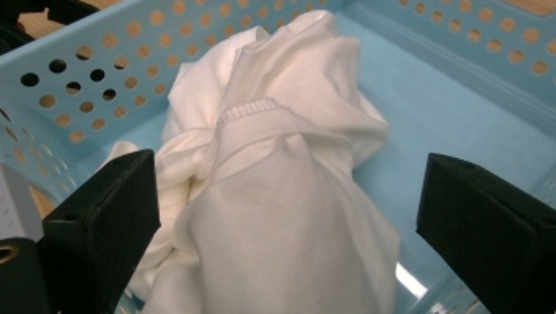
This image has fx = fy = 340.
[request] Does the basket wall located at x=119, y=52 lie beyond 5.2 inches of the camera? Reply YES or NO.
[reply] YES
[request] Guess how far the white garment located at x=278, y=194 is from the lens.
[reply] 4.3 inches or so.
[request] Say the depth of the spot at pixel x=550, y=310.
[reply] That's 2.8 inches.
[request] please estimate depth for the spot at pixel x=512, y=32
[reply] 8.8 inches.
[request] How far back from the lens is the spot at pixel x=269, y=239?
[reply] Looks like 4.1 inches.
